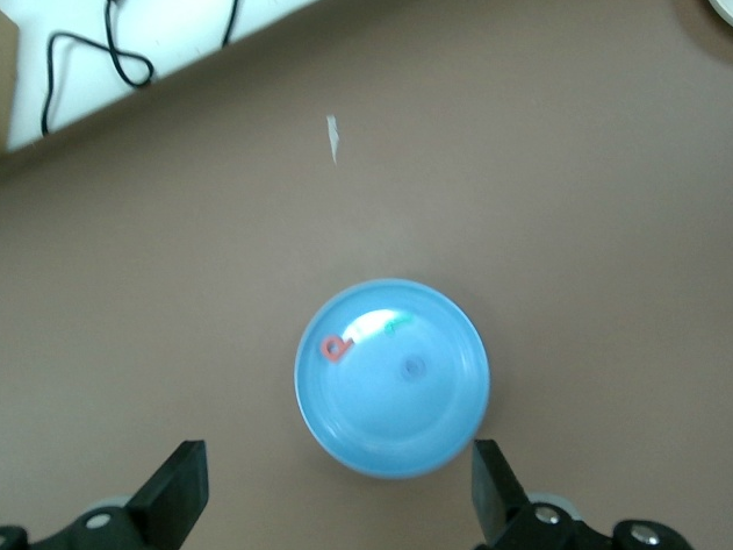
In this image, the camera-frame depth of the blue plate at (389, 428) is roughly 46.9 centimetres.
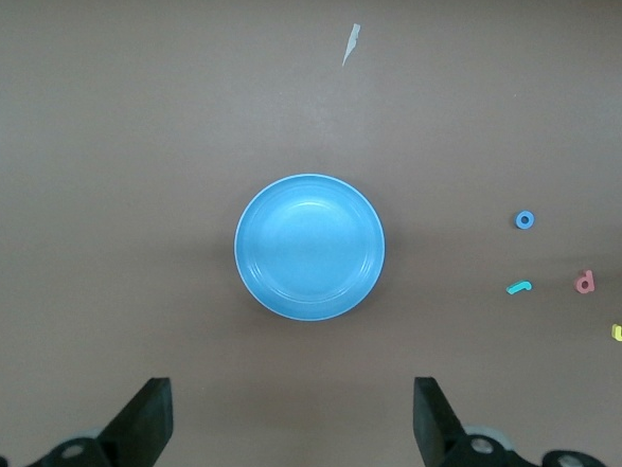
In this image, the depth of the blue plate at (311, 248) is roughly 56.0 centimetres.
